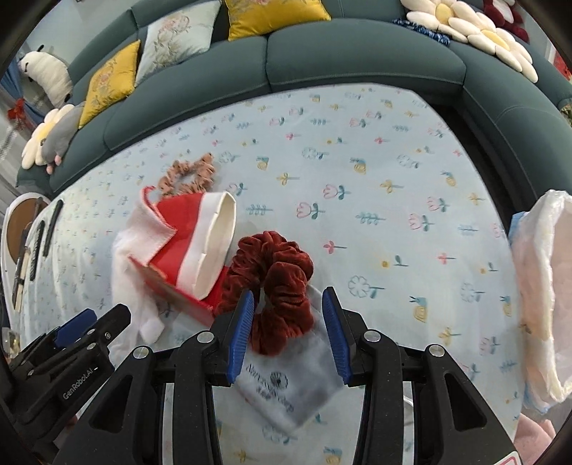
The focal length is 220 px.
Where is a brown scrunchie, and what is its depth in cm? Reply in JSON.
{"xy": [267, 260], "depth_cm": 15.6}
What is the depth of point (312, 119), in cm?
24.3
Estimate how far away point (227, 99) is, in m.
0.580
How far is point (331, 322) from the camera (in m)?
0.097
